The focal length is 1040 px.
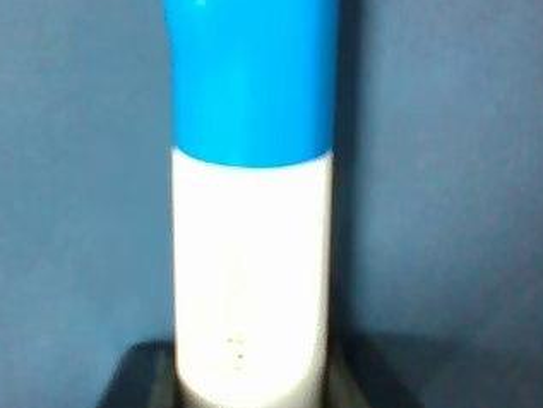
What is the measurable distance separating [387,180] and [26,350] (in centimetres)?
4.7

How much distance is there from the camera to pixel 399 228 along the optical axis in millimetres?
116

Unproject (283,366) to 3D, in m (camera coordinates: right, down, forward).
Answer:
(0.001, 0.016, 0.100)

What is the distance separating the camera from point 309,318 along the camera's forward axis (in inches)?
3.94

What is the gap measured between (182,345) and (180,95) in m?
0.027

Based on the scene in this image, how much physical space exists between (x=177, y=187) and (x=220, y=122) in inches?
0.43

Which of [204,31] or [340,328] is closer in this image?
[204,31]

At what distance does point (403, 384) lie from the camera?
0.357ft

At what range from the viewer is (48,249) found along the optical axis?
117 millimetres

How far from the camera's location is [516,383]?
12.5cm

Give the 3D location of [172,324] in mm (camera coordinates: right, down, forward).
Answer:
(-11, 14, 118)

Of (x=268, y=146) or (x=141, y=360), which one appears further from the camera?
(x=141, y=360)

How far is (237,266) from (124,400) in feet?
0.072

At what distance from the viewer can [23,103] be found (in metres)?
0.111

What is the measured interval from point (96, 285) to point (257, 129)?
3.8 cm

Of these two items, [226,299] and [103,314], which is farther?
[103,314]

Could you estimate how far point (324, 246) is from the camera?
0.326 ft

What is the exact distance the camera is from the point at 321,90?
92mm

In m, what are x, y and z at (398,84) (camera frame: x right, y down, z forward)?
(0.013, -0.013, 0.110)

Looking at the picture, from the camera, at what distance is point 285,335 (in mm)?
99

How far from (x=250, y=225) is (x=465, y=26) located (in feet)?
0.109
